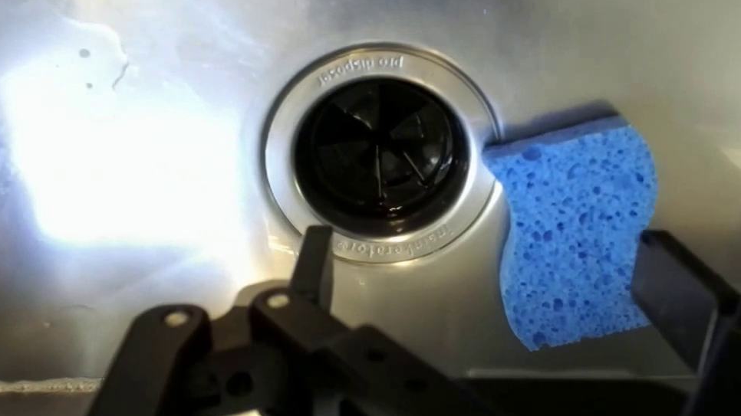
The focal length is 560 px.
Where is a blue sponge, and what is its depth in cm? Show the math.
Pixel: (575, 174)
Endpoints: (506, 242), (647, 223)
Apparent size = √((647 − 506)² + (242 − 223)²) = 142 px
Real size ≈ 7.0 cm
Depth = focal length × real size ÷ apparent size = 560 × 7.0 ÷ 142 = 27.6 cm
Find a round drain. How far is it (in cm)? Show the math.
Pixel: (381, 158)
Endpoints: (294, 157), (466, 157)
Apparent size = 466 − 294 = 172 px
Real size ≈ 8.8 cm
Depth = focal length × real size ÷ apparent size = 560 × 8.8 ÷ 172 = 28.7 cm
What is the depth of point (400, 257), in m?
0.304
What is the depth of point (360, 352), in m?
0.092
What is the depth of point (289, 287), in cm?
12.2
